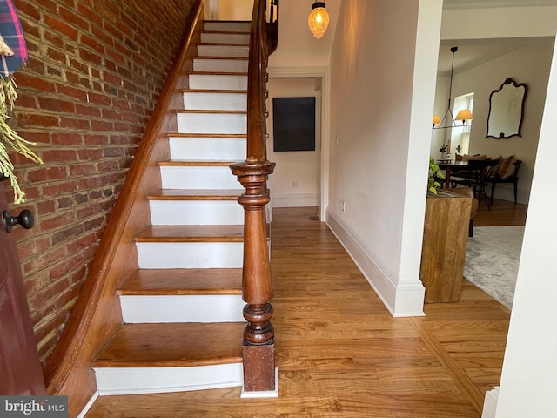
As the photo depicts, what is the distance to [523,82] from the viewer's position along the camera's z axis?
502 centimetres

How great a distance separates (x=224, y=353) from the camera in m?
1.30

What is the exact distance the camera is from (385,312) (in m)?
1.91

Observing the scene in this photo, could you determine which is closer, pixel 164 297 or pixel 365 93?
pixel 164 297

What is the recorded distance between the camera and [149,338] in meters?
1.39

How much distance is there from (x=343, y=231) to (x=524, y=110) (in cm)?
449

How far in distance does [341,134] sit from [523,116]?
406cm

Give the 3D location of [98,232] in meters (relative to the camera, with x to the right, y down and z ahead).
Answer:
(-0.89, 0.12, 1.41)

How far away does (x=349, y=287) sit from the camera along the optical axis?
224 cm

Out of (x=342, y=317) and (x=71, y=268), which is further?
(x=342, y=317)

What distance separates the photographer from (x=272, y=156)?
5160 millimetres

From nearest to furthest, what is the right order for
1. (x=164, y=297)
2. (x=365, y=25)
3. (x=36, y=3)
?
(x=36, y=3) → (x=164, y=297) → (x=365, y=25)

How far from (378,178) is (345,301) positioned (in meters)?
0.96

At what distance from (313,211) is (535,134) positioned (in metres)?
3.97

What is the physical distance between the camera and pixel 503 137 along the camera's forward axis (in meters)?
5.49

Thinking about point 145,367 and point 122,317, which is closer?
point 145,367

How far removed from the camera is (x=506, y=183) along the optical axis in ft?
17.4

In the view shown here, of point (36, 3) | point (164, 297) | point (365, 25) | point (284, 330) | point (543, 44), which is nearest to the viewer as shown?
point (36, 3)

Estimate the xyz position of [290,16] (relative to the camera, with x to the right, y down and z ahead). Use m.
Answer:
(0.14, -2.26, 3.36)

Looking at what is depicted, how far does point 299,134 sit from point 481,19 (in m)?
2.76

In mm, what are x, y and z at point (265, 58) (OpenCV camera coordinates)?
(-102, -1132, 2148)

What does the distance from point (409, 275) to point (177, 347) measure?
144 cm

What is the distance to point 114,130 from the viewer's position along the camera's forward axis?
156 cm
